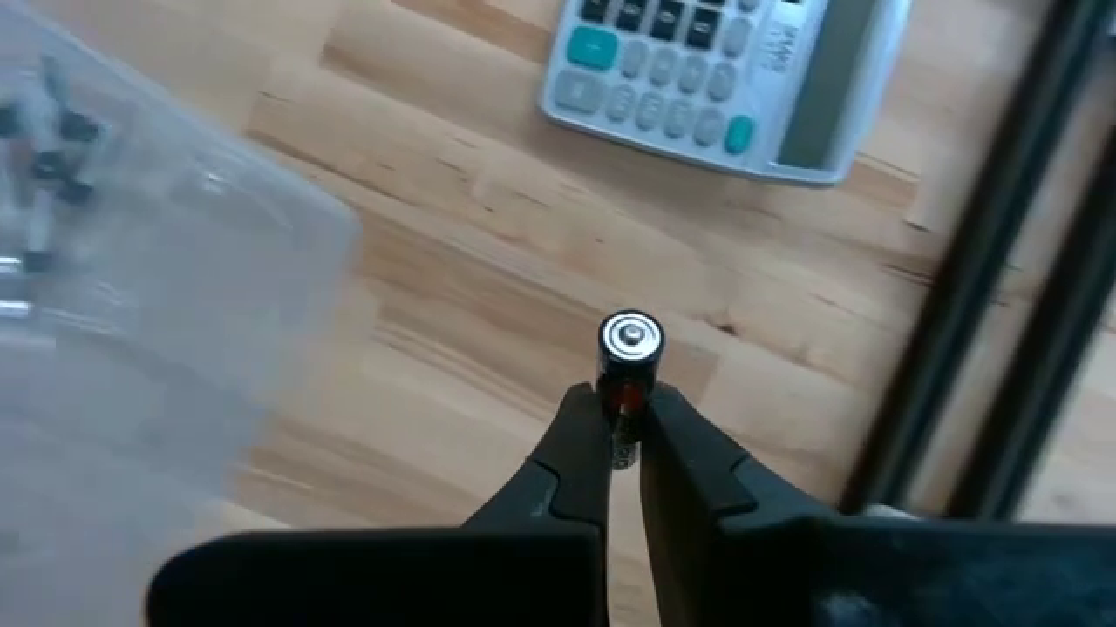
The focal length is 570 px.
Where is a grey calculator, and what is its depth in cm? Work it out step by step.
Position in the image: (729, 84)
Edge pixels: (543, 93), (883, 93)
Apparent span = 883 - 543 = 340 px
Real span ≈ 15.1 cm
Depth = focal length × real span / apparent span = 570 × 15.1 / 340 = 25.3 cm
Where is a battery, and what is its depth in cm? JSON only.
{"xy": [630, 337], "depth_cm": 9.6}
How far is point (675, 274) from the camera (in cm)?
28.8
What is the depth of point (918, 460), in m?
0.278
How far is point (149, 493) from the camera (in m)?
0.286
